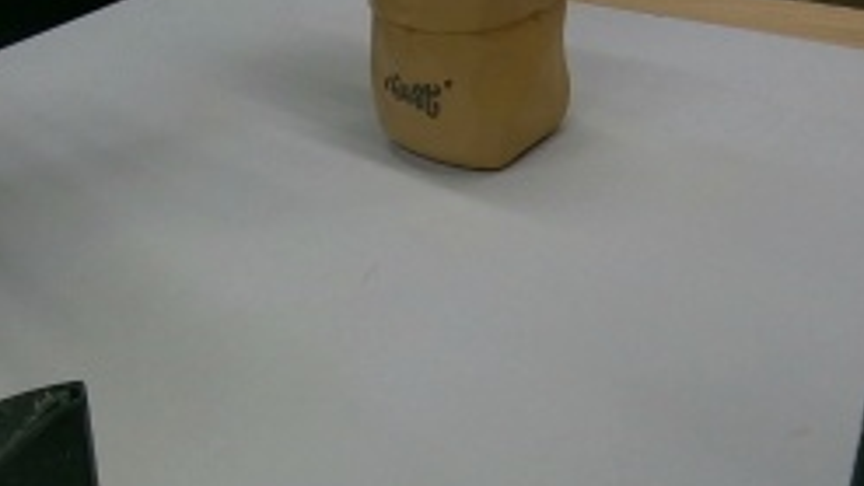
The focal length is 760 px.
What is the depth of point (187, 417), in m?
0.24
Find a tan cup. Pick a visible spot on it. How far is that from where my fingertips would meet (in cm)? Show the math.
Where the fingertips would meet: at (461, 400), depth ~ 11.2 cm
Tan cup: at (470, 57), depth ~ 28.4 cm
Ahead = object depth - fingertip depth = 28.4 - 11.2 = 17.2 cm
Right of the fingertips ~ 1.7 cm
Down from the fingertips ~ -11.8 cm
Straight-line distance = sqrt(ahead**2 + right**2 + down**2) = sqrt(17.2**2 + 1.7**2 + (-11.8)**2) = 20.9 cm
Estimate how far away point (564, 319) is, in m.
0.24
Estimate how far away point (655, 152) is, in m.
0.31
